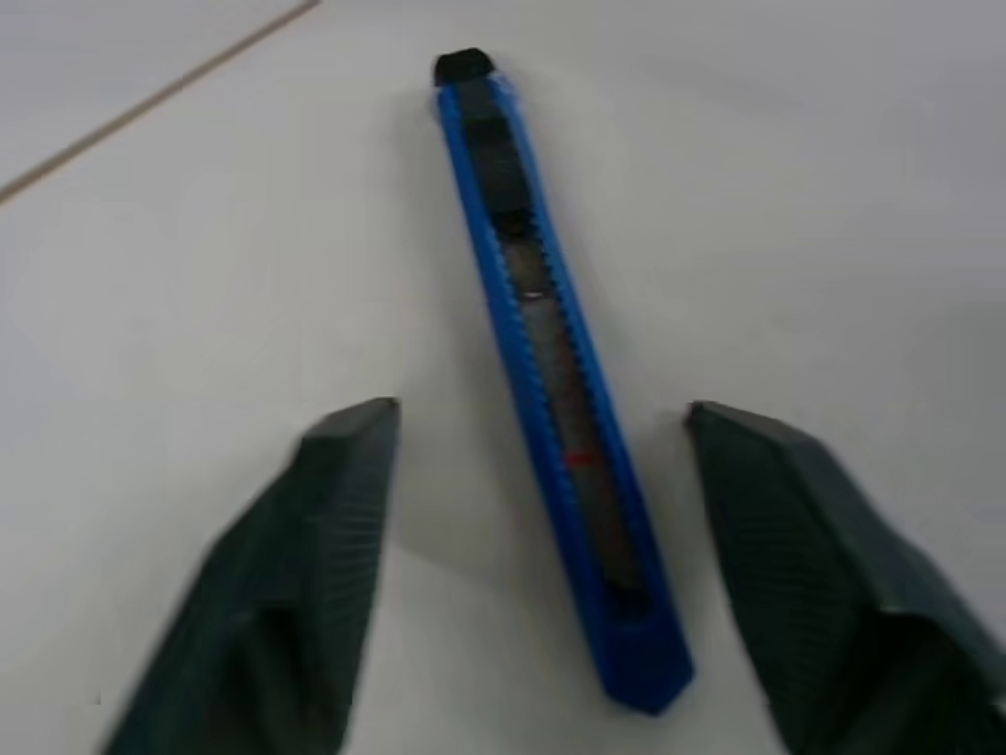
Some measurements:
### Looking at the picture, what's the actual width of the slim blue pen-shaped cutter?
Looks like 1.5 cm.

